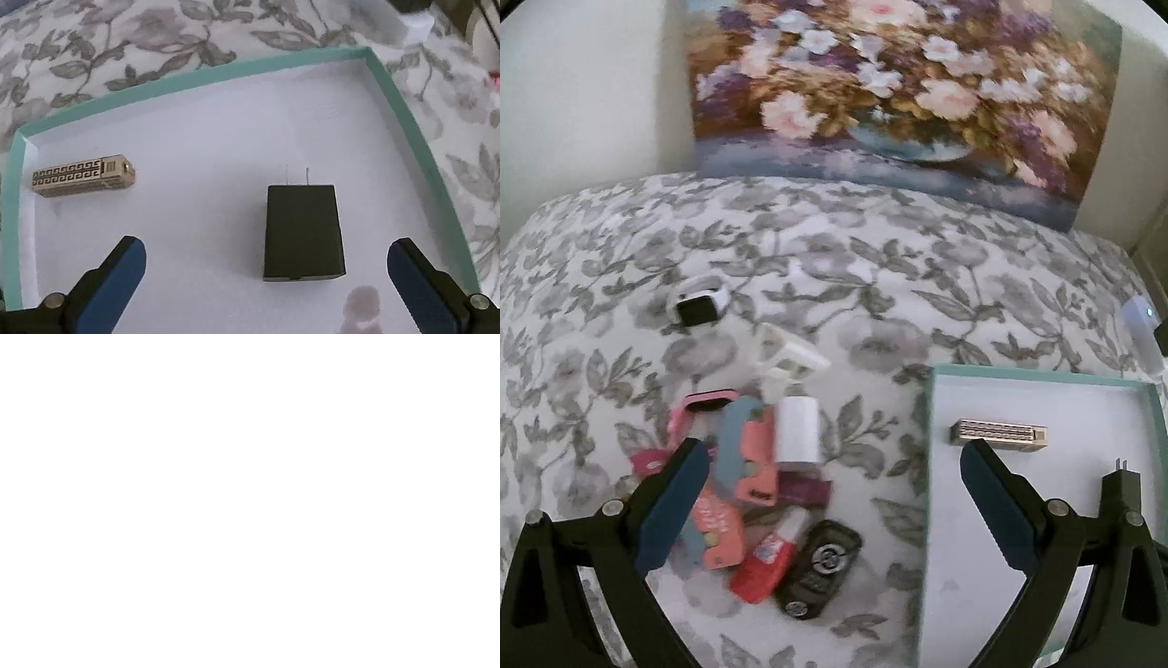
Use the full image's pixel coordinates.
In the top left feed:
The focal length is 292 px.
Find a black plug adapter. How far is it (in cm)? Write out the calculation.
Position in the image: (302, 231)
Edges: (265, 233), (341, 230)
Size in the image = sqrt((341 - 265)^2 + (233 - 230)^2) = 76 px
Actual size: about 3.9 cm
Distance = focal length * actual size / size in the image = 292 * 3.9 / 76 = 15.0 cm
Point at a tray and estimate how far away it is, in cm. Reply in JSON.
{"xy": [183, 89], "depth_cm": 19.8}
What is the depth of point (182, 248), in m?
0.165
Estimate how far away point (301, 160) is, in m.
0.191
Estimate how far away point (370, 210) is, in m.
0.177
